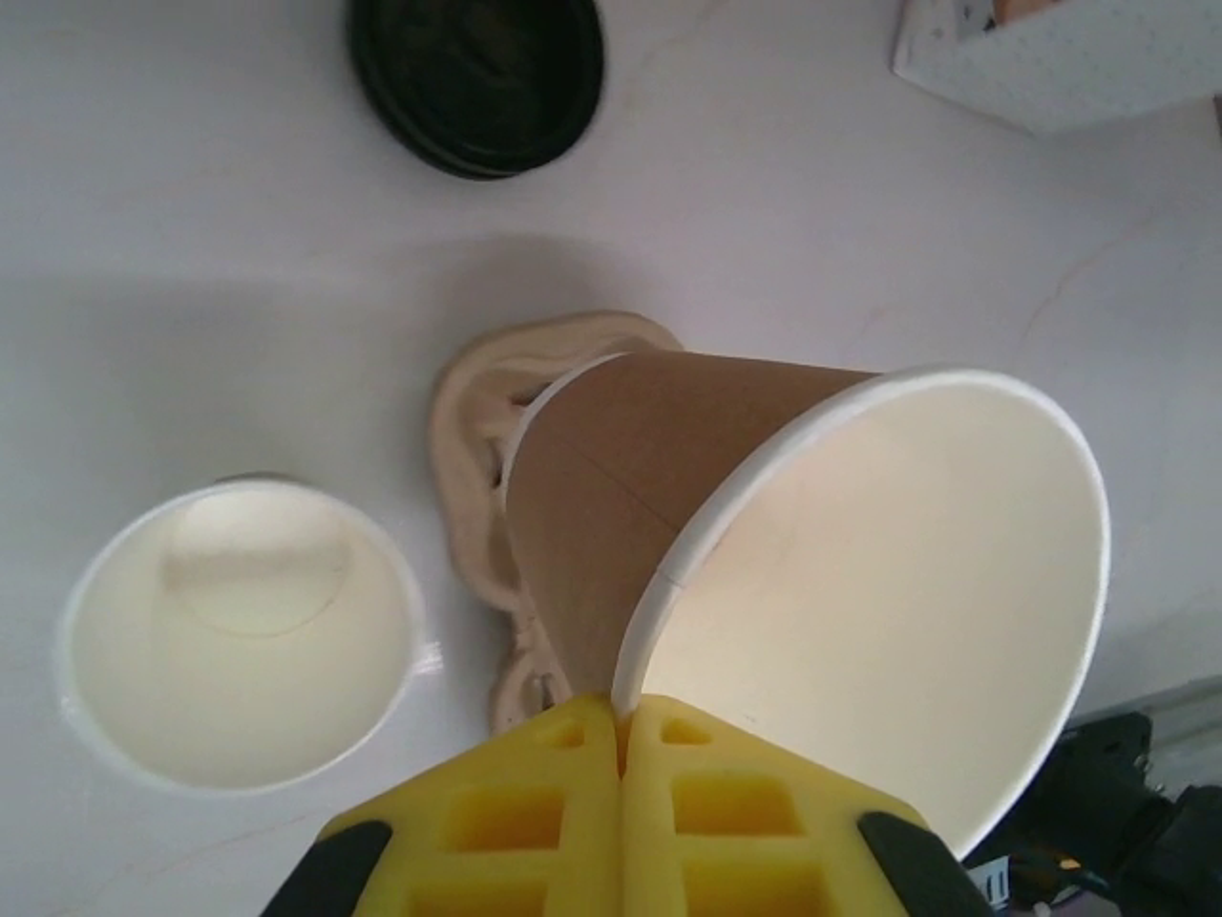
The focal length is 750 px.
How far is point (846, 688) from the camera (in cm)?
14.4
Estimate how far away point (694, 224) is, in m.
0.333
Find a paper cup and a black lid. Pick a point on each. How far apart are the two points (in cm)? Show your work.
Paper cup: pixel (239, 639), depth ≈ 27.6 cm
Black lid: pixel (485, 86), depth ≈ 28.0 cm
Offset in the image plane ≈ 22.5 cm
Depth offset = 28.0 - 27.6 = 0.4 cm
Straight-line distance = sqrt(offset in the image plane^2 + depth offset^2) = sqrt(22.5^2 + 0.4^2) = 22.5 cm
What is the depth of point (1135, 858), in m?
0.410
